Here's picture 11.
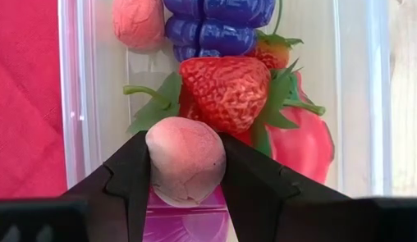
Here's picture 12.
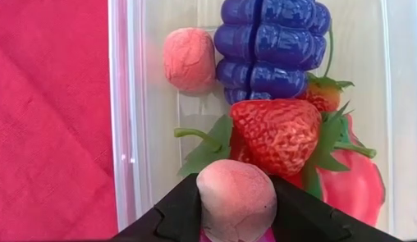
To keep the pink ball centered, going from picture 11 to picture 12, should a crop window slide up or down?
down

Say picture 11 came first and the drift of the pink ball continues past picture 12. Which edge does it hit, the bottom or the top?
the bottom

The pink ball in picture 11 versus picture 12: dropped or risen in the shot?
risen

